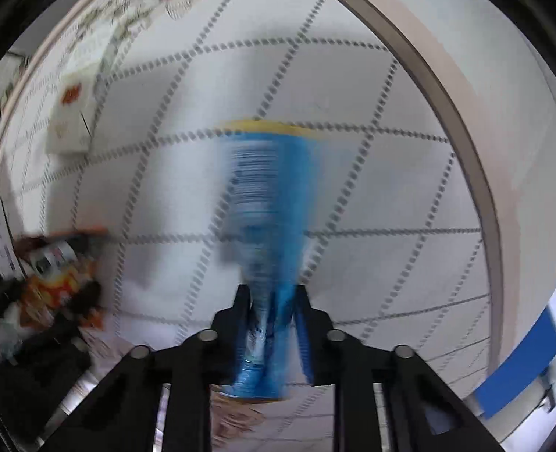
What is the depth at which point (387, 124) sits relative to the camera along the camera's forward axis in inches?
3.51

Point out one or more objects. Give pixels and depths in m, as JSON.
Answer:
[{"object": "blue snack packet", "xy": [265, 205], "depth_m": 0.091}]

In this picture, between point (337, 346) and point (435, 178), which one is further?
point (435, 178)

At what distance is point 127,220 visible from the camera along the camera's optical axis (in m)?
0.097

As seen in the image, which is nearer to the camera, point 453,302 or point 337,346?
point 337,346

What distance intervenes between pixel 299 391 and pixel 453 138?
0.182m

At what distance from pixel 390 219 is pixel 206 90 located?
0.104 metres

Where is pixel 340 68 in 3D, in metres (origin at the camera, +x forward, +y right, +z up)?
(0.084, 0.030, 0.073)

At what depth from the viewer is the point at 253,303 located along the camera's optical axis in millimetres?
102

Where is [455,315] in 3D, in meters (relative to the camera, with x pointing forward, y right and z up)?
(0.109, 0.121, -0.059)

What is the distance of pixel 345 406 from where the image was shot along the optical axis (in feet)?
0.138

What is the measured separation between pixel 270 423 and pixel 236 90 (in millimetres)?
222

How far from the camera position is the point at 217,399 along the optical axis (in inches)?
4.75

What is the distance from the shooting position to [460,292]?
10.6 cm

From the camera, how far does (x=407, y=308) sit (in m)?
0.107

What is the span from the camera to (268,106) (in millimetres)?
88

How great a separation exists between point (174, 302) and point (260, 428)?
135mm
